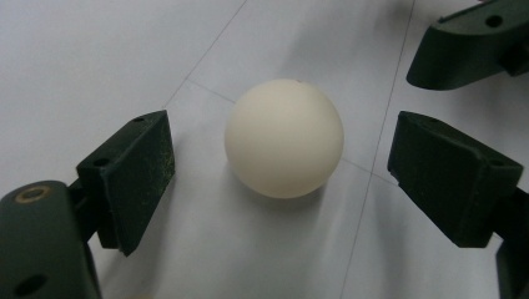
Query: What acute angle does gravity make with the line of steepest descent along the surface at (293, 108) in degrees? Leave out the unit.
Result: 87
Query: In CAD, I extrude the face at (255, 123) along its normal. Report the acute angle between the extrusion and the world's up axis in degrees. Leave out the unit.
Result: 39
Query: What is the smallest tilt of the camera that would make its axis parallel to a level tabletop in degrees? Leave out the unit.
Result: 62
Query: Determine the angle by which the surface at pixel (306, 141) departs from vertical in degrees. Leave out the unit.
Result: 66
